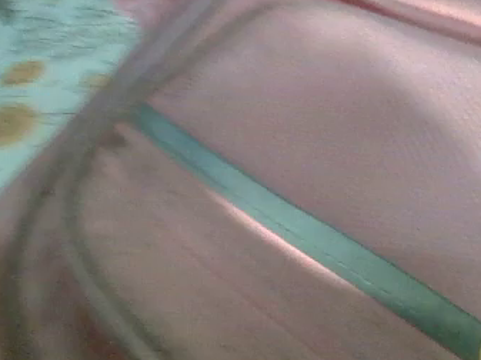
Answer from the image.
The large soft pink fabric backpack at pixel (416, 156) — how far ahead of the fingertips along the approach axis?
2.9 in.
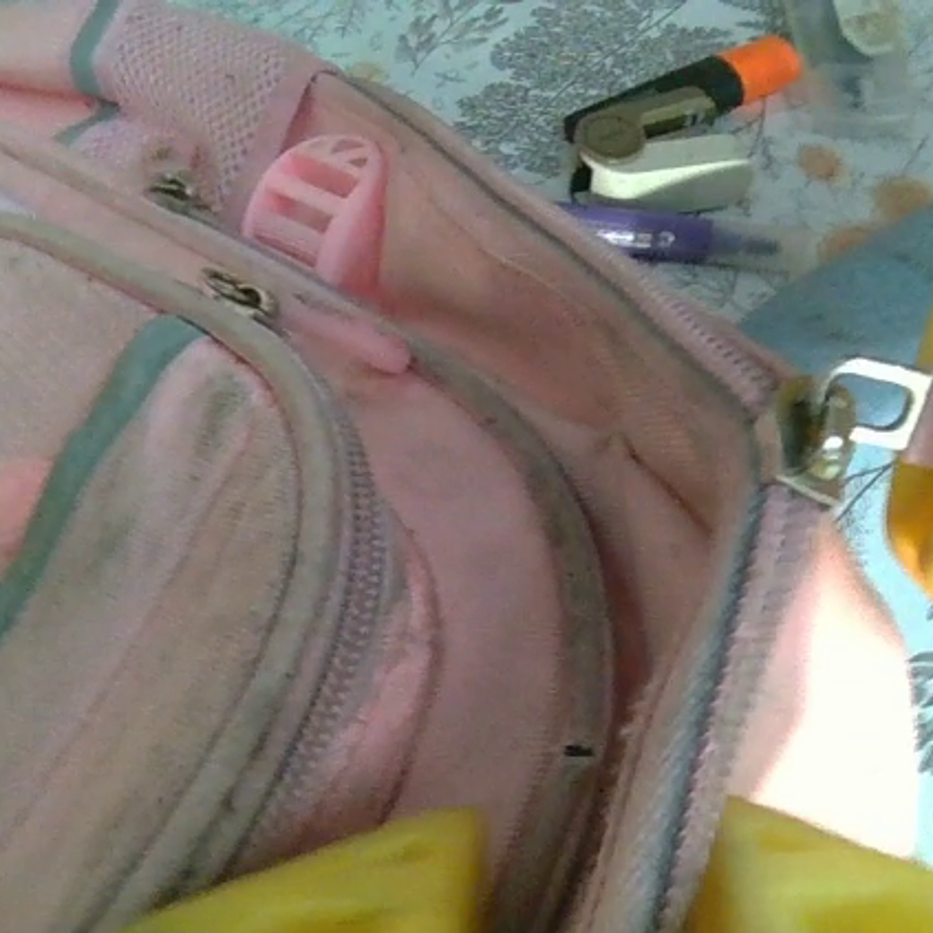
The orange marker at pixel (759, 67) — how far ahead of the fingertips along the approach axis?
13.2 in.
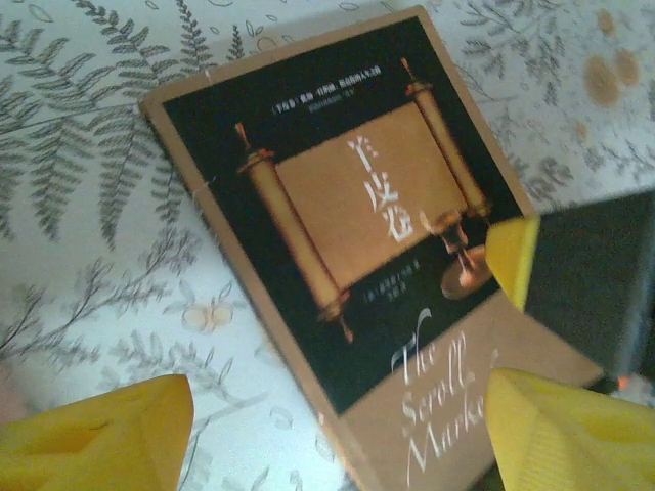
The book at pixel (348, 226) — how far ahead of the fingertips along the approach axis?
3.5 in.
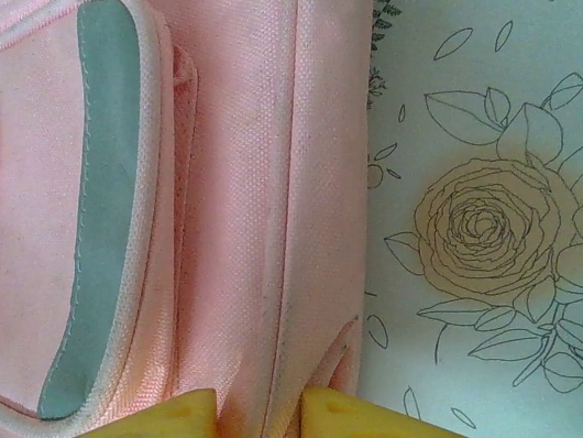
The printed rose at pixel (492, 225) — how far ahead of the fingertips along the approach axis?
1.6 in.
